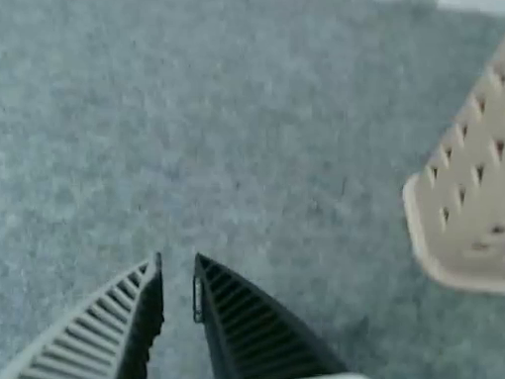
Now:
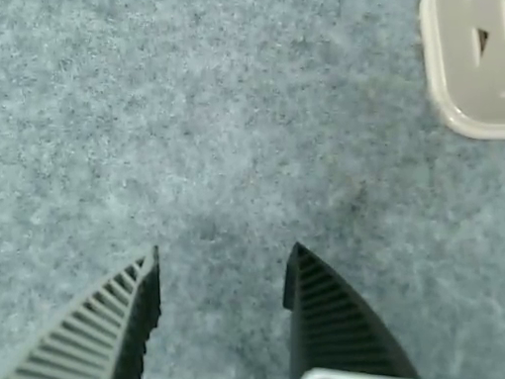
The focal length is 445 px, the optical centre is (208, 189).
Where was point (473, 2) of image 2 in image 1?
[437, 189]
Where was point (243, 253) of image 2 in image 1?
hidden
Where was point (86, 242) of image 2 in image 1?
hidden
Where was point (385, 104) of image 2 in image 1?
[379, 256]
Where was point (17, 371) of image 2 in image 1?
on the gripper
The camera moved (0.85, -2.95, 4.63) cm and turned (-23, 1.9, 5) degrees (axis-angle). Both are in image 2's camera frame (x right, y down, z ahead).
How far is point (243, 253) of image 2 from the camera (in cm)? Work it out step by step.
Match in image 1: hidden, so can't triangulate
Depth: about 14.8 cm
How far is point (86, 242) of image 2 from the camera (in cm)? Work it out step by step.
Match in image 1: hidden, so can't triangulate
Depth: about 15.0 cm
